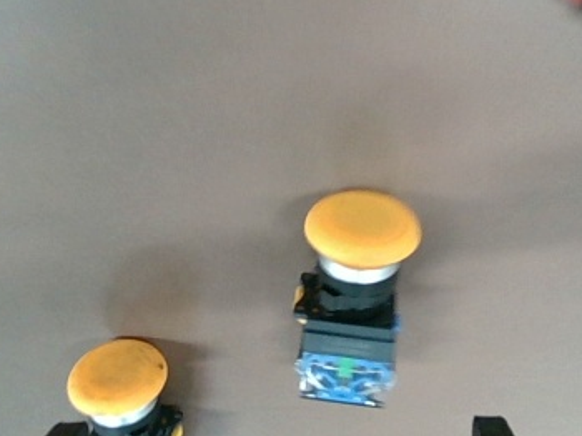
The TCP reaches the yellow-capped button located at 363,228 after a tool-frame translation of 23 mm right, 44 mm up and 57 mm forward.
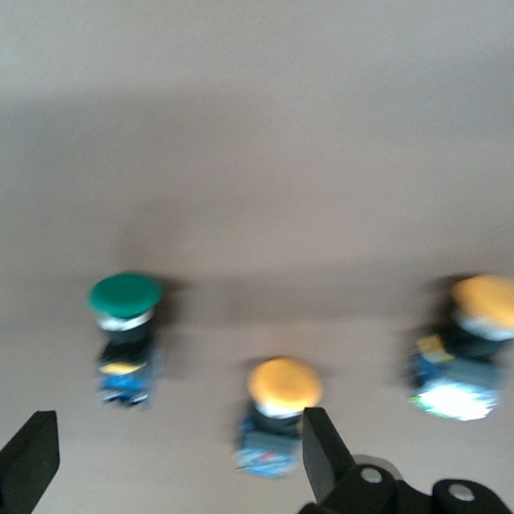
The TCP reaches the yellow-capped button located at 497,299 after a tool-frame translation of 154 mm right, 40 mm up and 45 mm forward.
